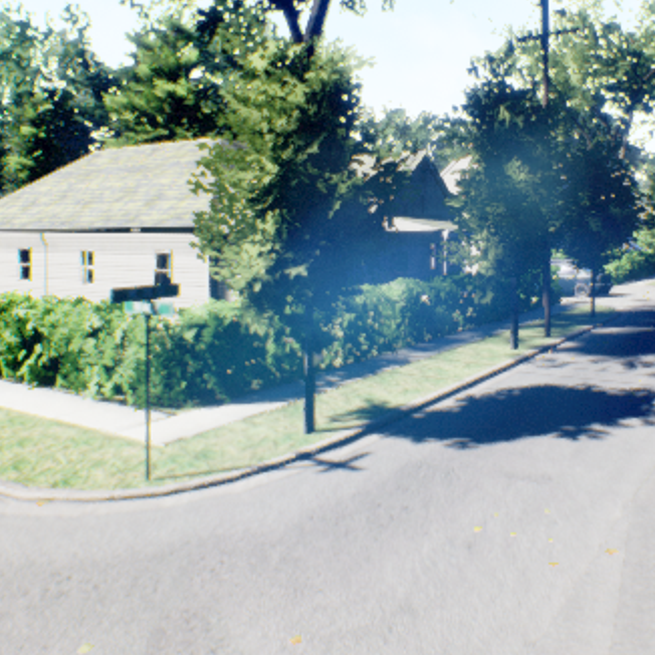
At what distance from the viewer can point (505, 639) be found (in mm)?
5388

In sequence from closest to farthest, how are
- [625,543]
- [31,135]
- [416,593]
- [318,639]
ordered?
[318,639] < [416,593] < [625,543] < [31,135]

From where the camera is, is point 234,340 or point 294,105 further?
point 234,340

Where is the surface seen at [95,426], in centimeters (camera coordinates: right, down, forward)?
(-361, 149, 1180)

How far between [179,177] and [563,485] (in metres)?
25.2

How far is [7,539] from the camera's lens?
26.4 ft

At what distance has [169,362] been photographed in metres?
12.6

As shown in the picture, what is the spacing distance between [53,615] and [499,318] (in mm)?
17423

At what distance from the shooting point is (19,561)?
7503 millimetres

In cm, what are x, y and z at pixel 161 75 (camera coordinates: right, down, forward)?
(-1590, -2509, 6428)

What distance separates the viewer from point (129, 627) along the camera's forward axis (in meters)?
6.15

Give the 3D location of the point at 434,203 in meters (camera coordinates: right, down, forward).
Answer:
(6.59, -7.49, 37.66)

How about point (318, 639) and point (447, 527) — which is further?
point (447, 527)

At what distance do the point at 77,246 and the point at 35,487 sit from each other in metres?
23.4

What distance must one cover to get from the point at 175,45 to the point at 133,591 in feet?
215

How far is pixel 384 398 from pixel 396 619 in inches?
268

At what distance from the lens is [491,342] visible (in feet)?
58.6

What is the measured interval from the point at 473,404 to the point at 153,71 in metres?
61.5

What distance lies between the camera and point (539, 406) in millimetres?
11754

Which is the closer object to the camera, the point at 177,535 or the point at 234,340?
the point at 177,535

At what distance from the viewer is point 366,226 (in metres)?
11.2

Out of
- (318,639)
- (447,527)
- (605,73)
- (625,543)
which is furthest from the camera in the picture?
(605,73)

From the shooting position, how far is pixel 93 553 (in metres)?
7.53
